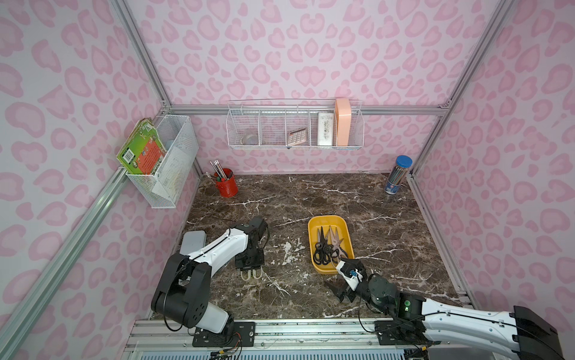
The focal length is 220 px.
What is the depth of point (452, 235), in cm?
99.8
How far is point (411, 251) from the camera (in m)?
0.942
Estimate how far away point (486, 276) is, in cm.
81.9
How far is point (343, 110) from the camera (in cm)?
82.8
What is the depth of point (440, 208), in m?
1.072
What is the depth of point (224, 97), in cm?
95.0
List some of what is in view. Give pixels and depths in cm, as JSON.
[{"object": "all black scissors", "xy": [323, 249], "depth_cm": 91.6}, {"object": "pens in bucket", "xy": [221, 176], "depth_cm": 110.2}, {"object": "green red book", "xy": [141, 149], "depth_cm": 73.2}, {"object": "blue lid pencil tube", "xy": [403, 162], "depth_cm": 100.1}, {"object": "small calculator on shelf", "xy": [297, 136], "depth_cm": 96.2}, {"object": "pink box on shelf", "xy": [343, 114], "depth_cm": 83.0}]
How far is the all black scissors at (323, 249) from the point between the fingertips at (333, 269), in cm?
14.4
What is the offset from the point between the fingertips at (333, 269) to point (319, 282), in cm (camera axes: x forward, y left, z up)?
8.6, 3.6, -8.0
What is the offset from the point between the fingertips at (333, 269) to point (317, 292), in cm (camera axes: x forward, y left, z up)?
6.4, 4.8, -10.7
